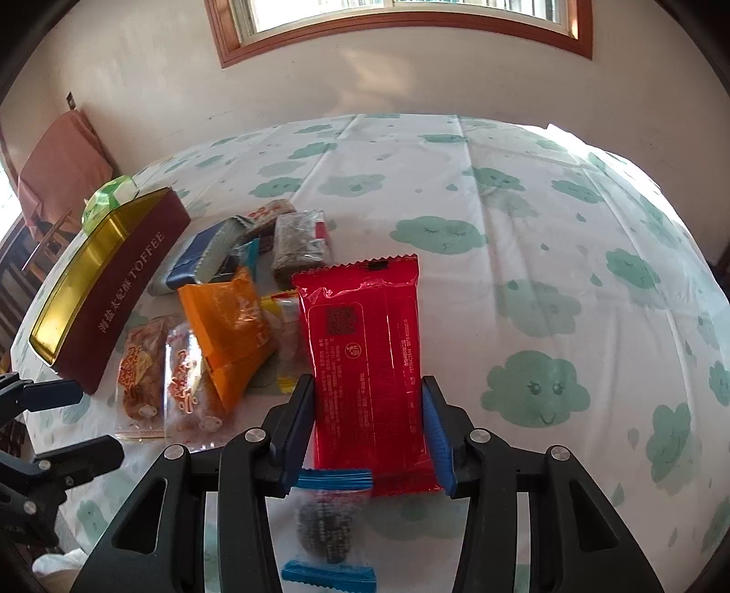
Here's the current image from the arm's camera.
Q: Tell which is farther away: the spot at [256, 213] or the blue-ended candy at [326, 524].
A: the spot at [256, 213]
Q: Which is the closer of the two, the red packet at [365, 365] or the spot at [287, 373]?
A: the red packet at [365, 365]
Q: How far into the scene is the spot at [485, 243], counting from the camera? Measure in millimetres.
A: 191 millimetres
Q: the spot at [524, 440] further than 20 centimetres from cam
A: no
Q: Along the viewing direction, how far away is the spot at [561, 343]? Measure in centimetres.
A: 13.7 centimetres
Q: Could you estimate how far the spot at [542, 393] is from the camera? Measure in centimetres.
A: 12.3 centimetres
